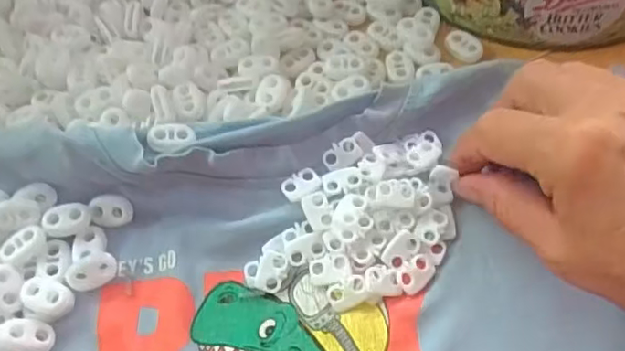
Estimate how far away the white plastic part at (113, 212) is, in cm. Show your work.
Edge pixels: (88, 206), (133, 207)
True span: about 2.1 cm
Apparent span = sqrt((133 - 88)^2 + (207 - 206)^2) = 45 px
Focal length: about 590 px
Depth = focal length * true span / apparent span = 590 * 2.1 / 45 = 27.5 cm
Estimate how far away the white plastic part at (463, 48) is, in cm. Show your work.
Edge pixels: (446, 35), (481, 57)
True span: about 2.3 cm
Apparent span = sqrt((481 - 446)^2 + (57 - 35)^2) = 41 px
Depth = focal length * true span / apparent span = 590 * 2.3 / 41 = 33.1 cm
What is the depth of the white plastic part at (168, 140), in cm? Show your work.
Edge pixels: (146, 140), (195, 135)
True span: about 2.4 cm
Apparent span = sqrt((195 - 146)^2 + (140 - 135)^2) = 49 px
Depth = focal length * true span / apparent span = 590 * 2.4 / 49 = 28.9 cm
